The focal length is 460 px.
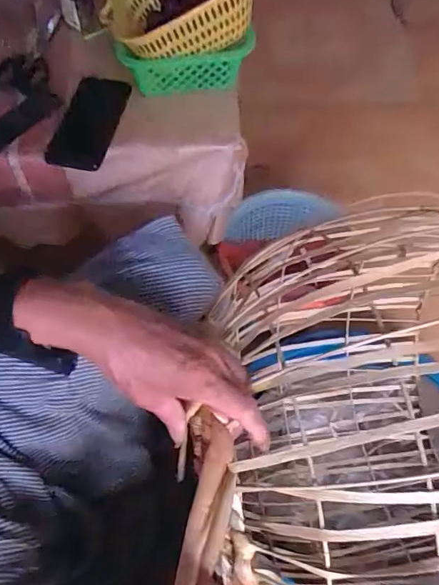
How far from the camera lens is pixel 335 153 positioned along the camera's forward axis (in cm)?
120.1

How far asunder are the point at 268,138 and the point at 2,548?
110.1cm

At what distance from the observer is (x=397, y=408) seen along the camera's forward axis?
0.812 m

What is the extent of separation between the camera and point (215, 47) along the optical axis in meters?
0.640

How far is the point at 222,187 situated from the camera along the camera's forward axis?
0.701m

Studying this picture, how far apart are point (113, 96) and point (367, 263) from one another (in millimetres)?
437

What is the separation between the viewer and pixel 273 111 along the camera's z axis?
4.091 ft

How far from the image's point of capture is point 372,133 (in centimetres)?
118.8

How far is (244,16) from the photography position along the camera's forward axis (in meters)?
0.625

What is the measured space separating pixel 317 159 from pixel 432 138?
0.258 m

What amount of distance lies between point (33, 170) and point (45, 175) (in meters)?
0.016

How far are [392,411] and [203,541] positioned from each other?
1.887 feet

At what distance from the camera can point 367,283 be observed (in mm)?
741

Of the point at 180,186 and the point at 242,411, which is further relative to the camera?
the point at 180,186

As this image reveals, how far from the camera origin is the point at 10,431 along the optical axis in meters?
0.421

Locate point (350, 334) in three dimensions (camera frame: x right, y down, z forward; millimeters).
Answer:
(221, 78, 786)

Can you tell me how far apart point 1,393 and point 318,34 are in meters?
1.289

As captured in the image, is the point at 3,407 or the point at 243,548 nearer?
the point at 243,548

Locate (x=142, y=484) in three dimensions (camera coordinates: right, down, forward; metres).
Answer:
(-0.102, 0.257, 0.576)

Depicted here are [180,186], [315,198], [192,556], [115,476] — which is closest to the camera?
[192,556]

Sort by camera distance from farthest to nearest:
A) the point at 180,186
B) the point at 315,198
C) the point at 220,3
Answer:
the point at 315,198 → the point at 180,186 → the point at 220,3

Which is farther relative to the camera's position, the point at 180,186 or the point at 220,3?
the point at 180,186

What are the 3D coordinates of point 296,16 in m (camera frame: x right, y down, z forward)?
(0.202, -0.714, 1.348)
